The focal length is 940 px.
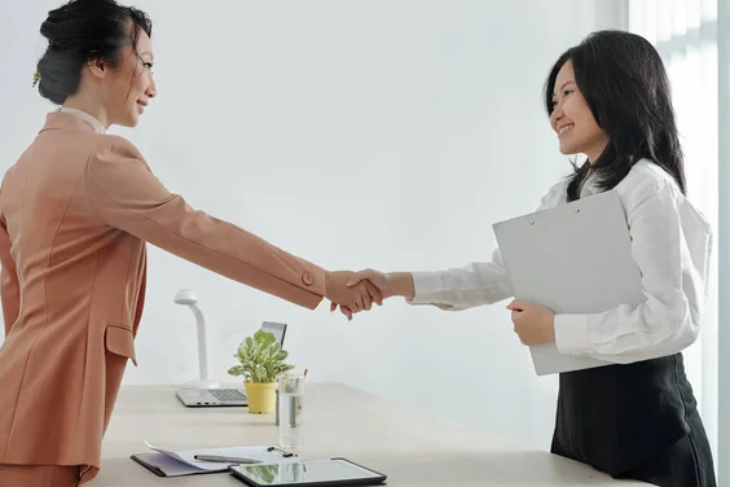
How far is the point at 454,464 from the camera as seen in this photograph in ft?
5.99

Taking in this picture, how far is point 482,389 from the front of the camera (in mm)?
3855

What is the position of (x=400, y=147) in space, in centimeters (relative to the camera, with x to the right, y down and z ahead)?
(14, -39, 375)

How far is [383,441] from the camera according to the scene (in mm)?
2108

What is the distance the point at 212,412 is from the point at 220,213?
1.03m

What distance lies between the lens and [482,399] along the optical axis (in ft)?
12.7

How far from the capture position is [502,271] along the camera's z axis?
2.47 meters

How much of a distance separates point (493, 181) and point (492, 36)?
1.98 ft

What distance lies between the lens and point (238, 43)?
139 inches

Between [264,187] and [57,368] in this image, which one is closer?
[57,368]

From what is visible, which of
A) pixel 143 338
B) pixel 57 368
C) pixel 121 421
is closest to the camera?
pixel 57 368

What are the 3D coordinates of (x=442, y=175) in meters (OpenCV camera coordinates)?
(0.31, -0.28, 3.81)

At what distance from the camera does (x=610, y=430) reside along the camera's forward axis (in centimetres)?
179

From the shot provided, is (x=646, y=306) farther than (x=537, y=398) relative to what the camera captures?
No

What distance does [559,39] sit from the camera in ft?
13.1

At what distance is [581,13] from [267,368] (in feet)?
7.48

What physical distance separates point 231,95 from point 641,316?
2.17 metres

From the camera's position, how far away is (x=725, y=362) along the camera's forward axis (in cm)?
335

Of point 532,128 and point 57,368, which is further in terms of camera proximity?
point 532,128

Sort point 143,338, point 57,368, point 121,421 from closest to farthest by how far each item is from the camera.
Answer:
point 57,368
point 121,421
point 143,338

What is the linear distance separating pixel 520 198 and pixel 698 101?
794 millimetres

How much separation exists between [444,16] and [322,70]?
0.58m

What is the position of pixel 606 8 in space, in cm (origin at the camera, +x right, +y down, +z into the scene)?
(104, -102, 405)
